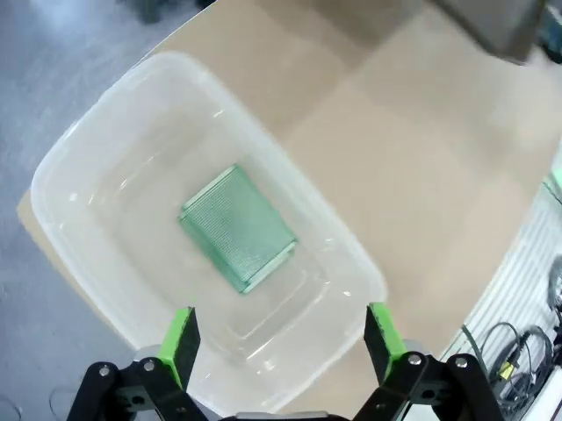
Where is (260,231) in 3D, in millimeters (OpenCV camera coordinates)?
(-25, 20, 364)

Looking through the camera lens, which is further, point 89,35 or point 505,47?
point 89,35

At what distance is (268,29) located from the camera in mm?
371

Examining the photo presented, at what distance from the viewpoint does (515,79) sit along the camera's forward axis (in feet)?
1.446

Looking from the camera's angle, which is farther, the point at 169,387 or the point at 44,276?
the point at 44,276

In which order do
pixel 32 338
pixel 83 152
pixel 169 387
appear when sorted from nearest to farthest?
pixel 169 387 → pixel 83 152 → pixel 32 338

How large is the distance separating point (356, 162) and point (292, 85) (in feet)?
0.415

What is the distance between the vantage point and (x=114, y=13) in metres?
1.140

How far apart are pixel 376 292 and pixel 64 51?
63.98 inches

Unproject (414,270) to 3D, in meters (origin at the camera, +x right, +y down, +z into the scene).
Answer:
(0.179, 0.076, 0.399)

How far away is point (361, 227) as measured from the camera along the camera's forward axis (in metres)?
0.388

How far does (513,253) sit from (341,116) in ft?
1.793

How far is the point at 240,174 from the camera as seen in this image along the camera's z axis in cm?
36.0

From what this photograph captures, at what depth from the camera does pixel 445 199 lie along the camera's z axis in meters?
0.408

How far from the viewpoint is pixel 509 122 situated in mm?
434

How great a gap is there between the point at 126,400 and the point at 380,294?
0.819ft

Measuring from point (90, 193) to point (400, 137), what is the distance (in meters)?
0.404

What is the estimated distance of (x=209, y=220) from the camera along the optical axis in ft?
1.165

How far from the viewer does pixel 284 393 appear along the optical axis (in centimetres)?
26.6

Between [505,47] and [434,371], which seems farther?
[505,47]

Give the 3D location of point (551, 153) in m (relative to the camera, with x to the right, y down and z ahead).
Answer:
(0.535, -0.120, 0.456)

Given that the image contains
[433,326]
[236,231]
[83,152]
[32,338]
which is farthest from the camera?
[32,338]

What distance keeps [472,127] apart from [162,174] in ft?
1.478
